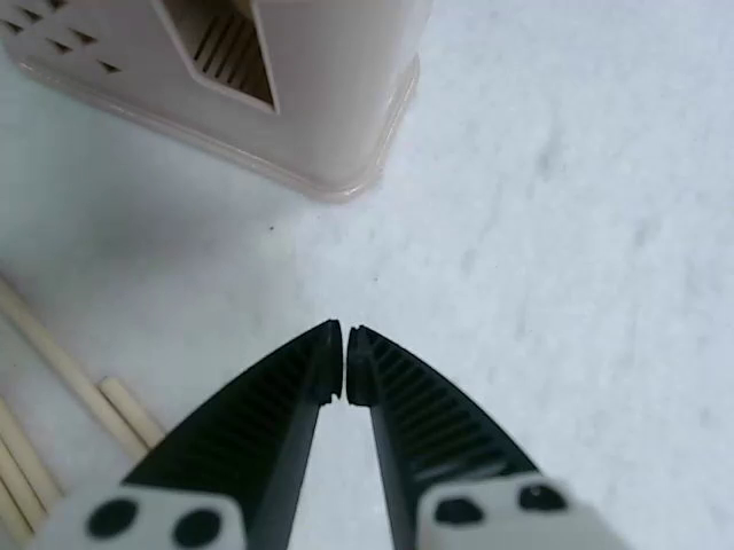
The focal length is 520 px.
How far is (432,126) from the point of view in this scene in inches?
8.00

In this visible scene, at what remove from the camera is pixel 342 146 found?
6.07 inches

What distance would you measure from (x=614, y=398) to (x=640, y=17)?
0.512 ft

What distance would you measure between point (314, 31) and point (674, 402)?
0.183 meters

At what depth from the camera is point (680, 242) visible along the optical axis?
0.203m

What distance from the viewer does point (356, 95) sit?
0.127 metres

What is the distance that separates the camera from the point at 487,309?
19.3cm

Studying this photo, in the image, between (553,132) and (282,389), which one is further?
(553,132)

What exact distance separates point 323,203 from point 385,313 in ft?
0.155

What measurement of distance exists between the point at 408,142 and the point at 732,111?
136mm

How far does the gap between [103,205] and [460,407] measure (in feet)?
0.494

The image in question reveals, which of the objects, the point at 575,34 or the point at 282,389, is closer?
the point at 282,389

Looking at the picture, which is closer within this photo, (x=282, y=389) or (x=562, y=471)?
(x=282, y=389)

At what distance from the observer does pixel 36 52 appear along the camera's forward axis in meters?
0.170

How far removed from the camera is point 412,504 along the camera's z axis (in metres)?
0.078

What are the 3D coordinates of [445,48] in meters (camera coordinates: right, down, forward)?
(0.034, -0.087, 0.209)

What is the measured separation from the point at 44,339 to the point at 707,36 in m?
0.285

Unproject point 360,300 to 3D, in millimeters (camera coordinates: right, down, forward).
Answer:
(0, 12, 190)

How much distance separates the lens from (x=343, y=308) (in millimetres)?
189

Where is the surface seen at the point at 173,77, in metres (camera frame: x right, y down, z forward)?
(-0.051, -0.052, 0.143)

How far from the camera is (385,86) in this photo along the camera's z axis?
0.448 feet
